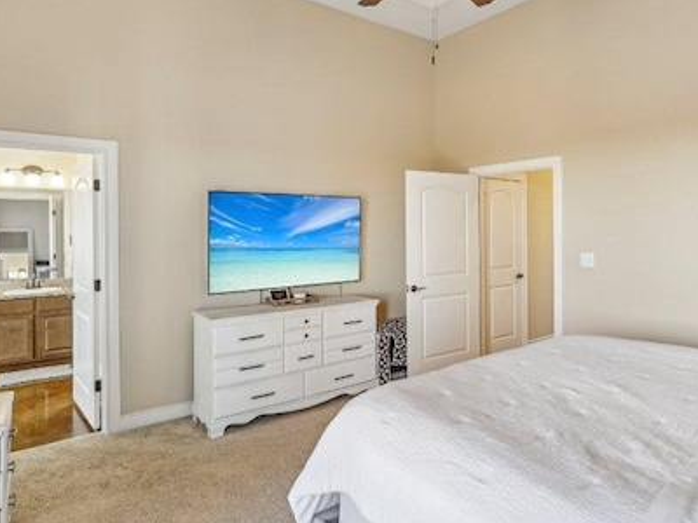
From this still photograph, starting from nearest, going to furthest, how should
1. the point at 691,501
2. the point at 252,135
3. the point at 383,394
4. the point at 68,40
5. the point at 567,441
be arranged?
the point at 691,501 → the point at 567,441 → the point at 383,394 → the point at 68,40 → the point at 252,135

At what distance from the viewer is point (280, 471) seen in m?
2.85

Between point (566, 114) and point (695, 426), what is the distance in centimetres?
281

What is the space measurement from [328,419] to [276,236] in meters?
1.48

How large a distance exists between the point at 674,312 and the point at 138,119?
3.93m

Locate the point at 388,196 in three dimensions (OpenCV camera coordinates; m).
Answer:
(0.41, -0.66, 4.63)

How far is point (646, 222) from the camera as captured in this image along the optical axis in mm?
3110

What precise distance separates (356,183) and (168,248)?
1.74m

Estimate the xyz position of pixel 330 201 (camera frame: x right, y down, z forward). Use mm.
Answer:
(-141, -549, 4207)

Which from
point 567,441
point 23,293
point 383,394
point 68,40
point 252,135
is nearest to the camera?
point 567,441

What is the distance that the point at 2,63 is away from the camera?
3023 millimetres

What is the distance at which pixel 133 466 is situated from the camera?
2.99 m

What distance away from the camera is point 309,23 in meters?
4.07

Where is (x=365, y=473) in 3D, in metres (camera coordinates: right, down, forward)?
(0.06, 0.68, 1.57)

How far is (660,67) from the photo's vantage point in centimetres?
295

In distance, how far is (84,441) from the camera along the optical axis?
11.0 feet

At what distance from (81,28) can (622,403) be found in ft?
12.4

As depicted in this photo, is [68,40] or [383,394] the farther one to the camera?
[68,40]

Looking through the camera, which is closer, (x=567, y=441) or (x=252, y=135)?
(x=567, y=441)

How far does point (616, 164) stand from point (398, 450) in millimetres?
2860

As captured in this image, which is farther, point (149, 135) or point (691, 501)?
point (149, 135)

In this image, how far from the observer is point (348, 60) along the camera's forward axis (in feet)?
14.1

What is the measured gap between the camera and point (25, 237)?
5.77m
